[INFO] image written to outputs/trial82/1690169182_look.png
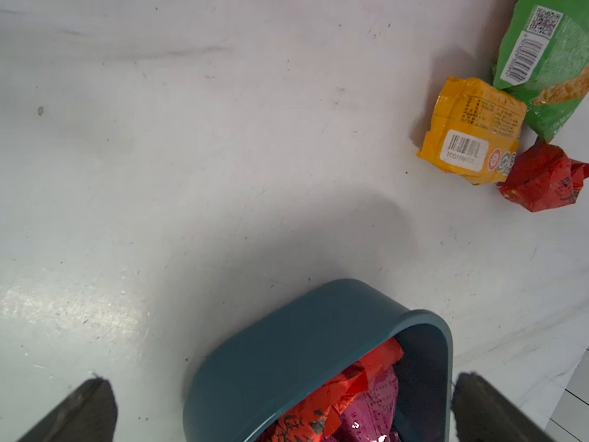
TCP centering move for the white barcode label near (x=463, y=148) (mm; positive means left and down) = [-125, -4]
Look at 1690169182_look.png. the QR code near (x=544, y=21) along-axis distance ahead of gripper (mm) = 187
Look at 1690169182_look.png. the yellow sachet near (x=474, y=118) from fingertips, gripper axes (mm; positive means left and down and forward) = [-130, -21, +153]
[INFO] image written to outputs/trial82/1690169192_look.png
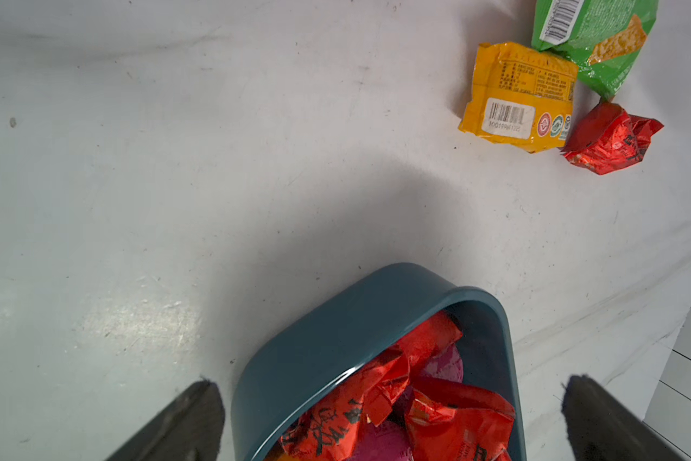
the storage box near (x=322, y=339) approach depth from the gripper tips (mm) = 69
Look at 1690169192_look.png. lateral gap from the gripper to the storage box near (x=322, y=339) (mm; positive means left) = +25
